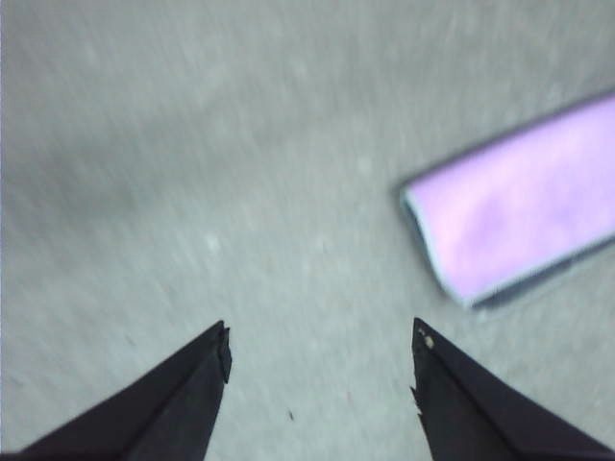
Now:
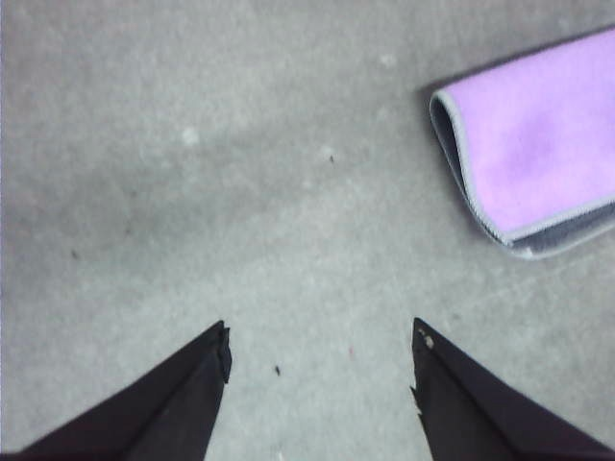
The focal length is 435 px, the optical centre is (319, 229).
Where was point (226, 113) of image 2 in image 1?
[240, 222]
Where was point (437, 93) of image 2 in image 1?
[404, 194]
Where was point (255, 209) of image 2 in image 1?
[267, 293]
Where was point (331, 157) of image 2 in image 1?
[323, 246]
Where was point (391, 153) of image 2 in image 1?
[371, 238]
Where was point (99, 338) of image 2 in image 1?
hidden
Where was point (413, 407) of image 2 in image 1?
[401, 437]
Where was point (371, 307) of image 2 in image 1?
[363, 361]
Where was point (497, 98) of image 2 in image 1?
[452, 191]
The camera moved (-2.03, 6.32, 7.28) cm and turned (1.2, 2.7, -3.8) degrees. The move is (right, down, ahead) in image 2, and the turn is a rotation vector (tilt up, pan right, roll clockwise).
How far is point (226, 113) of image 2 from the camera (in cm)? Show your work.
Match in image 1: (240, 222)
Lens distortion: small
With the camera's turn undone = (240, 222) rotated by (-1.2, -2.7, 3.8) degrees = (219, 225)
Parallax in y = 225 - 113 = 112 px
Pixels from centre = 225 - 229 = -4 px
Depth = (focal length * move down - pixels from centre * move ahead) / parallax = (435 * 6.32 - (-4) * 7.28) / 112 = (2749.2 - (-29.12)) / 112 = 2778.32 / 112 = 24.8 cm
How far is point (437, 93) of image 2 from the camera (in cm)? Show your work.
Match in image 1: (404, 194)
Lens distortion: small
With the camera's turn undone = (404, 194) rotated by (-1.2, -2.7, 3.8) degrees = (385, 208)
Parallax in y = 208 - 93 = 115 px
Pixels from centre = 208 - 229 = -21 px
Depth = (focal length * move down - pixels from centre * move ahead) / parallax = (435 * 6.32 - (-21) * 7.28) / 115 = (2749.2 - (-152.88)) / 115 = 2902.08 / 115 = 25.2 cm
